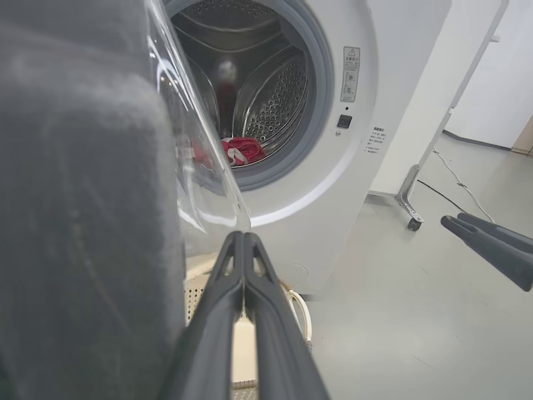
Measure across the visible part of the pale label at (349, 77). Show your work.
Actual size ~ 7.8 cm
Edges: (348, 101), (352, 47)
Apparent size = sqrt((352 - 348)**2 + (101 - 47)**2) = 54 px
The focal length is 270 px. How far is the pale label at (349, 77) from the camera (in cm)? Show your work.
Distance from the camera = focal length * actual size / apparent size = 270 * 7.8 / 54 = 39.0 cm
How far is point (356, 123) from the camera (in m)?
0.449
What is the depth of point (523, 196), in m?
1.648
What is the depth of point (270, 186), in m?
0.510
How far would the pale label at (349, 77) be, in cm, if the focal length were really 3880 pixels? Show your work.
Distance from the camera = focal length * actual size / apparent size = 3880 * 7.8 / 54 = 560.4 cm
